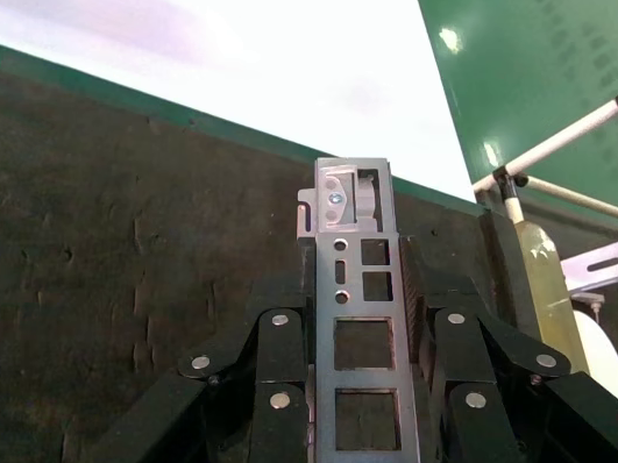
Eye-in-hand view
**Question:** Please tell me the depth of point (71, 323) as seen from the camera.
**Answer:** I'd say 162 millimetres.

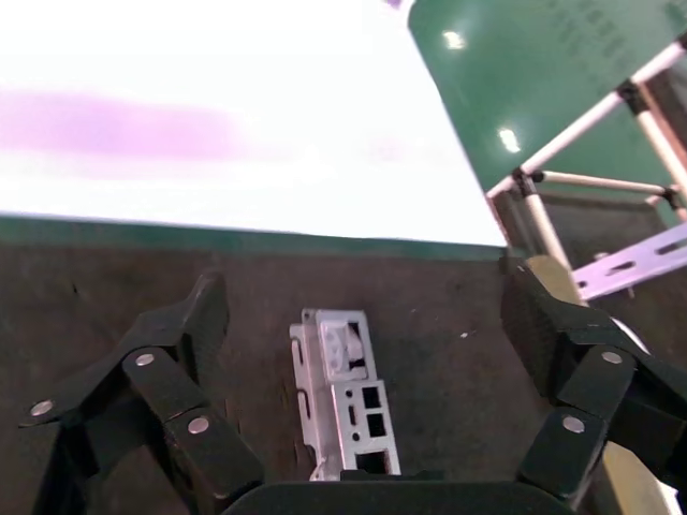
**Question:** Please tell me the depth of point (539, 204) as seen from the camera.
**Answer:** I'd say 1223 millimetres.

